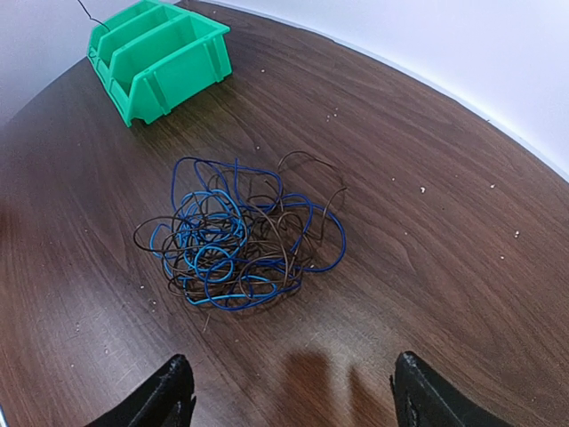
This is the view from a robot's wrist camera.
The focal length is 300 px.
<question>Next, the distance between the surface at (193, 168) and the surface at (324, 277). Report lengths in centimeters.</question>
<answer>18.8 cm</answer>
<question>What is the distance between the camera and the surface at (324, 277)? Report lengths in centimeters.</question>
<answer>25.1 cm</answer>
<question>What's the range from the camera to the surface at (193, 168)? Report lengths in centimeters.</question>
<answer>32.5 cm</answer>
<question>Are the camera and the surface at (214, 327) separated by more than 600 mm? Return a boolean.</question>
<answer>False</answer>
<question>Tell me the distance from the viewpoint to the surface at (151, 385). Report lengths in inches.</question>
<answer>2.7 in</answer>
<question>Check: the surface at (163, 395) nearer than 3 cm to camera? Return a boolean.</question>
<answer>False</answer>
